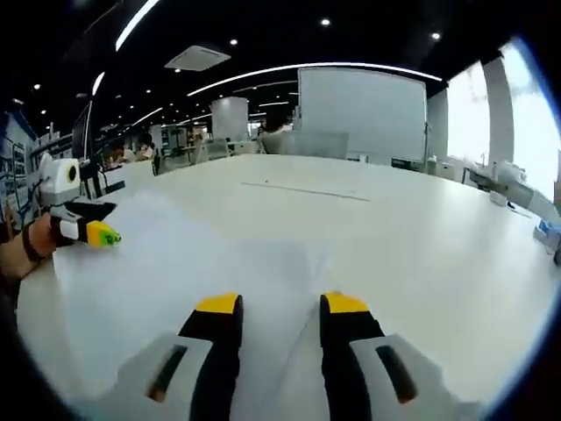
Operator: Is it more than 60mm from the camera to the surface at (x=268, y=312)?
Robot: yes
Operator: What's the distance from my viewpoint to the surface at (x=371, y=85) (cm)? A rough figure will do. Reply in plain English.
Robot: Measured from the camera, the surface at (x=371, y=85) is 87cm away.
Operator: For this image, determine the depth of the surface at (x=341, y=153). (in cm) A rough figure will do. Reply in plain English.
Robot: The surface at (x=341, y=153) sits 94cm from the camera.
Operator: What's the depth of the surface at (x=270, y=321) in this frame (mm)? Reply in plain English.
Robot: The camera sees the surface at (x=270, y=321) at a depth of 107mm.
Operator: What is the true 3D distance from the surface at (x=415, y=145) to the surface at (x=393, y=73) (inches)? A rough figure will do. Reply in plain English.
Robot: Measured in 3D, the distance from the surface at (x=415, y=145) to the surface at (x=393, y=73) is 142in.
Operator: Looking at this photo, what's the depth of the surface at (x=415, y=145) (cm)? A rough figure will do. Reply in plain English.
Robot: From the lens, the surface at (x=415, y=145) is about 93cm away.
